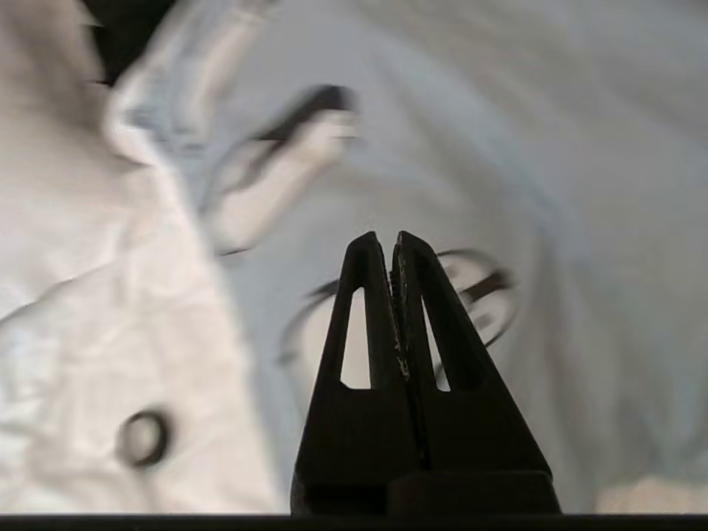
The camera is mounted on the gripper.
Point (62, 96) — depth (centimeters)?
Answer:
~74.1 centimeters
Let me check the distance from point (62, 96) to point (51, 411). I need it in centimeters.
Answer:
~47.8 centimeters
the depth at point (51, 411) (centimeters)?
Answer:
~58.0 centimeters
Distance of point (139, 166) from the lens (centimeters)?
Answer:
~71.0 centimeters
Does point (35, 316) appear closer to the camera than point (230, 504) in this picture?
Answer:
no
